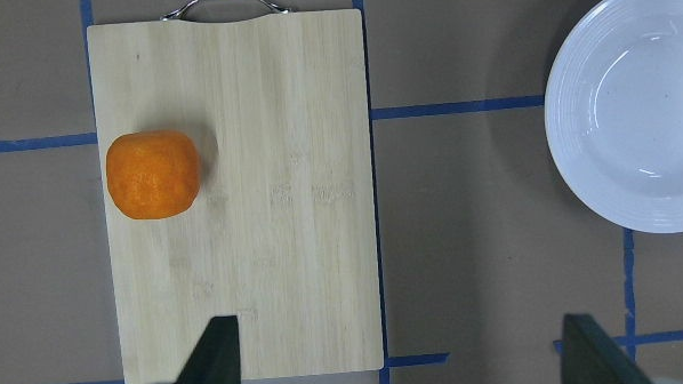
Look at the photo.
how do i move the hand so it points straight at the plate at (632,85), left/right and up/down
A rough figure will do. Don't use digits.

Right twenty-four centimetres, up seven centimetres.

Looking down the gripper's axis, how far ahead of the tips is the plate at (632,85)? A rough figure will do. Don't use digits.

Thirty-four centimetres.

